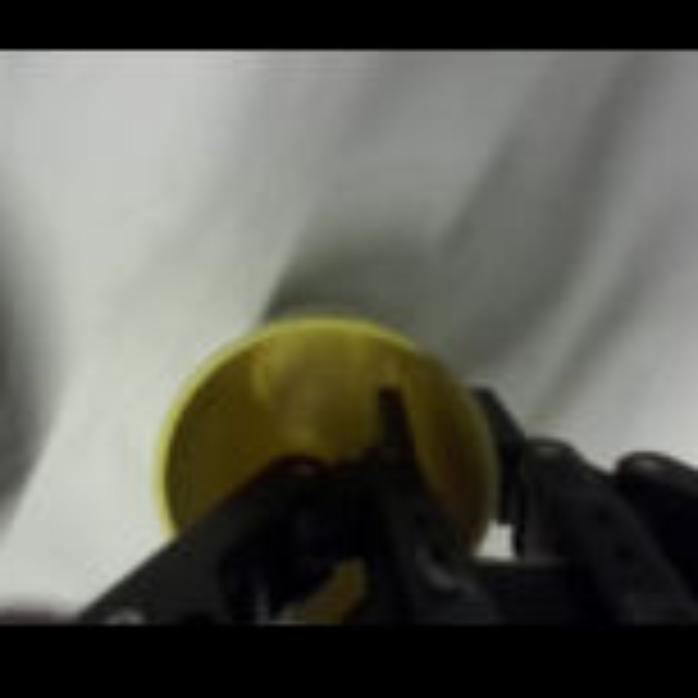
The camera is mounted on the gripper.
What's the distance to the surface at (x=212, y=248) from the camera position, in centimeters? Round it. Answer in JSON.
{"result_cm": 19}
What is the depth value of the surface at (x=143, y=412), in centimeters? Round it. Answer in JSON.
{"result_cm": 21}
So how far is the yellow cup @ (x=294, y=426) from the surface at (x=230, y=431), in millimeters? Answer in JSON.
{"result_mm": 27}
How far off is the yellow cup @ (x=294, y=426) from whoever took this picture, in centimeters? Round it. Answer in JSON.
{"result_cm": 19}
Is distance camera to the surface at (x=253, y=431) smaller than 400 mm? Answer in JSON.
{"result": true}
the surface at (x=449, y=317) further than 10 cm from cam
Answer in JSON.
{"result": true}
